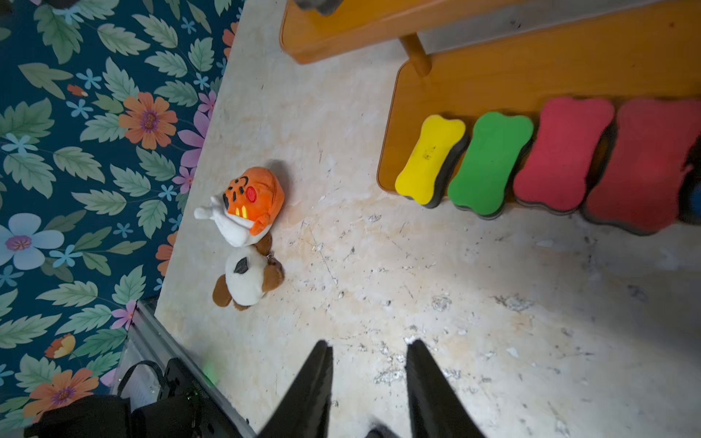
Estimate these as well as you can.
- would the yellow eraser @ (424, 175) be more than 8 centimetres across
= no
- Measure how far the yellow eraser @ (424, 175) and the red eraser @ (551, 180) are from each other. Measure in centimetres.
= 8.3
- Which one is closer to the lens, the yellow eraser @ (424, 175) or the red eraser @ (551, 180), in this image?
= red eraser
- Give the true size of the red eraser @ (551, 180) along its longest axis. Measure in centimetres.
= 6.8
